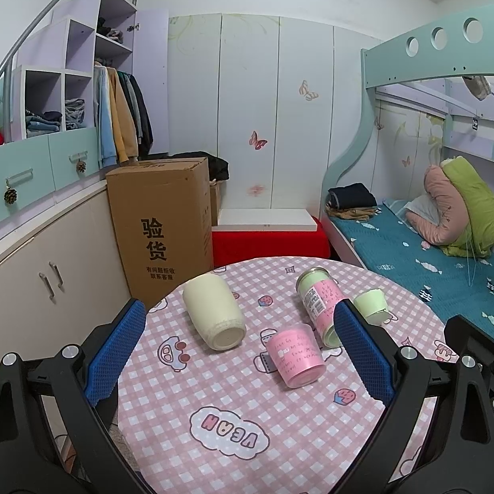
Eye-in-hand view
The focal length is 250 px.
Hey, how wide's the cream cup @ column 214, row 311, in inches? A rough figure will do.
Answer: It measures about 3 inches.
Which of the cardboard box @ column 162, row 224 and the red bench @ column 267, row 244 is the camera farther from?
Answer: The red bench sits farther back.
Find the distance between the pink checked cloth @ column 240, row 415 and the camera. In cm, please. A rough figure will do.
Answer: Around 24 centimetres.
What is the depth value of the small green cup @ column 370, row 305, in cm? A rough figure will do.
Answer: About 34 centimetres from the camera.
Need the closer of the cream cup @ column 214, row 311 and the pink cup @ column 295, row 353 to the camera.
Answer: Should be the pink cup.
